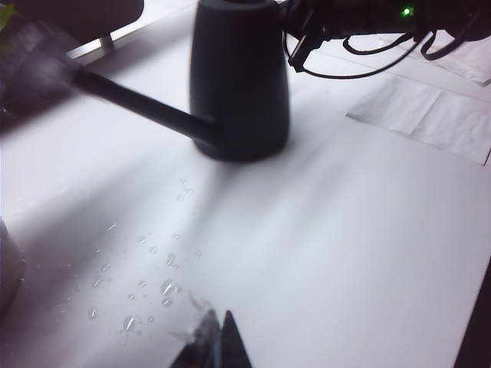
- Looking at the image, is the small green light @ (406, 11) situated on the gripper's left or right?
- Right, I think.
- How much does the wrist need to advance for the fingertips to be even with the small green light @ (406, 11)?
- Roughly 32.3 cm.
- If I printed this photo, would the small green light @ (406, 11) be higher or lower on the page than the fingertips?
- In the photo, the small green light @ (406, 11) appears higher than the fingertips.
